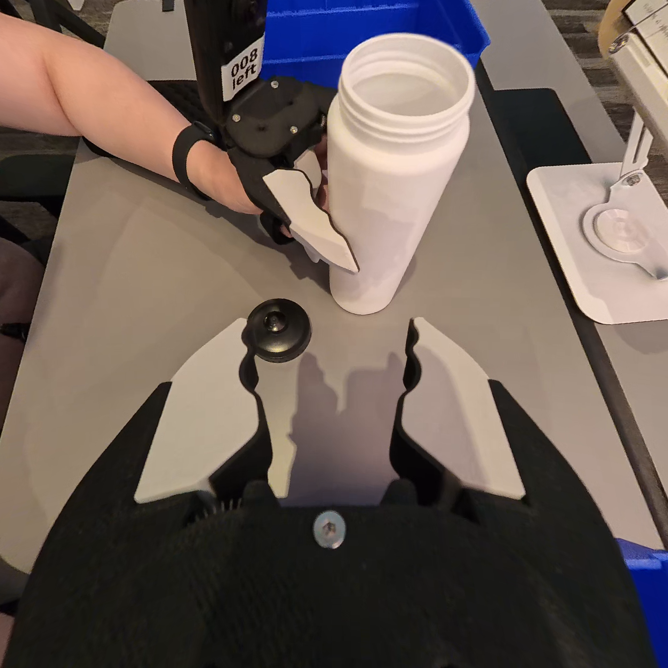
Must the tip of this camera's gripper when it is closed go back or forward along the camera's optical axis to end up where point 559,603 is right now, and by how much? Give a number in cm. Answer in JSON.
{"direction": "back", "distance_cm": 10.3}

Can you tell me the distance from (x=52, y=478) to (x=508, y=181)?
597 millimetres

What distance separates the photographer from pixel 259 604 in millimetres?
42

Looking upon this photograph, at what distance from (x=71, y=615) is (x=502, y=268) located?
1.287 ft

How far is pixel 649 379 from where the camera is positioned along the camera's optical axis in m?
0.29

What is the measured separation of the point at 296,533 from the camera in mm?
50

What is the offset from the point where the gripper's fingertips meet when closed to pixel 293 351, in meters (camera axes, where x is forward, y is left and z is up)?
(0.129, 0.038, -0.023)

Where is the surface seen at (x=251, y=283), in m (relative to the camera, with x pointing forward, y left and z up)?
(0.316, 0.094, 0.057)

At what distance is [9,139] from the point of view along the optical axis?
134.5cm

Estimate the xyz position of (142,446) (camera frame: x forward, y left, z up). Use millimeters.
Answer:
(69, 47, -28)

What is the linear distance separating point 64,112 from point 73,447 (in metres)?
0.37

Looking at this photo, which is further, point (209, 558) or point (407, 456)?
point (407, 456)

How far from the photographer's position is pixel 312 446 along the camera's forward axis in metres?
0.26

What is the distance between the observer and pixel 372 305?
0.919 ft

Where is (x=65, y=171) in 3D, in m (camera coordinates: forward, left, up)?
(0.493, 0.473, 0.286)

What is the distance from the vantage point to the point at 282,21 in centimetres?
40.1

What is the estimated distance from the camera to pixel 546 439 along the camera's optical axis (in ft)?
0.23

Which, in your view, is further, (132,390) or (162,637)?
(132,390)

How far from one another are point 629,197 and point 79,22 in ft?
6.70

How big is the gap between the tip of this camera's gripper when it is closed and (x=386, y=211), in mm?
72

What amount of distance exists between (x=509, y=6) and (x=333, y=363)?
73.6 centimetres

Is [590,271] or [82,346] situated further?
[590,271]

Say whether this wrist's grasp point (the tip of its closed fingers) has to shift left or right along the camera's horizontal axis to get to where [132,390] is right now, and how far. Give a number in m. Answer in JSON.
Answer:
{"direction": "left", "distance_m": 0.196}

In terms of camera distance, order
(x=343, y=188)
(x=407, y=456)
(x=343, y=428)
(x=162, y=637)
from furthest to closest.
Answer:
(x=343, y=428) → (x=343, y=188) → (x=407, y=456) → (x=162, y=637)

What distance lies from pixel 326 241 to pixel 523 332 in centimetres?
24.7

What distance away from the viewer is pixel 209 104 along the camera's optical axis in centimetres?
20.3

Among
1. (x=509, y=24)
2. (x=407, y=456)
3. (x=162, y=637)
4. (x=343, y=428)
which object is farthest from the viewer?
(x=509, y=24)
